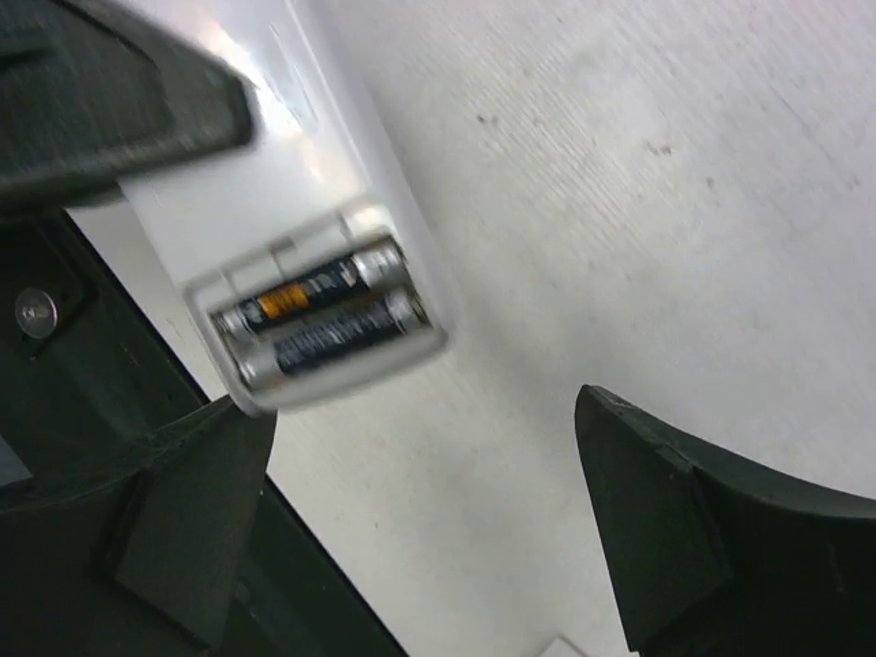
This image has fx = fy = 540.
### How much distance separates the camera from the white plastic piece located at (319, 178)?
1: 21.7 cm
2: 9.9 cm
2

